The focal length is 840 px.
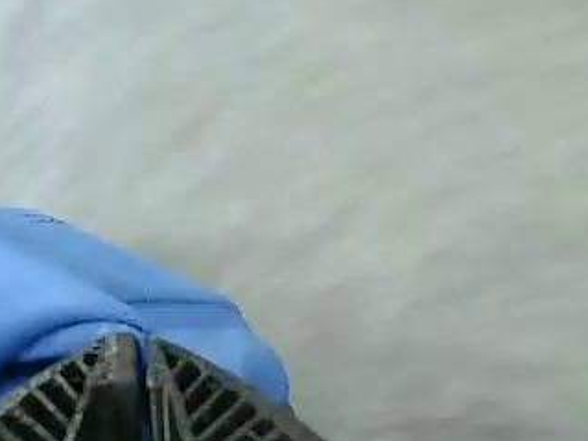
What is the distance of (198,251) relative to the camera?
1.123 ft

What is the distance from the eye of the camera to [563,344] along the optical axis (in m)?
0.351

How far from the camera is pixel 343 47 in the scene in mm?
404

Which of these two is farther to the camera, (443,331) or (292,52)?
(292,52)

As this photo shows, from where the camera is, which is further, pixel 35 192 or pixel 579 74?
pixel 579 74

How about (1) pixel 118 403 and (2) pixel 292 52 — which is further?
(2) pixel 292 52

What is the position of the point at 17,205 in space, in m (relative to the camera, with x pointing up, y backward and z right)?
(0.006, -0.337, -0.115)

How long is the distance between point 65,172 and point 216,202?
0.217 ft

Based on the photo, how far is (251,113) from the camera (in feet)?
1.242

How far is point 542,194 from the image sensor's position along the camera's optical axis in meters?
0.383

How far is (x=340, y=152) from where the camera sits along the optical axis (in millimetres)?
377

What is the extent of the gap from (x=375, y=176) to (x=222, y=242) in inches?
2.99

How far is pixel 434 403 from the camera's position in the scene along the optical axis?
330mm

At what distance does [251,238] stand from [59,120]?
10.0 centimetres

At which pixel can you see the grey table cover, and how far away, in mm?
(494,155), 389 mm

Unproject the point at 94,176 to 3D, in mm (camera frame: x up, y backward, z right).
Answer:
(19, -350, -85)

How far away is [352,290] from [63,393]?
0.773 ft

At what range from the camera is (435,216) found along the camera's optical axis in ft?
1.211
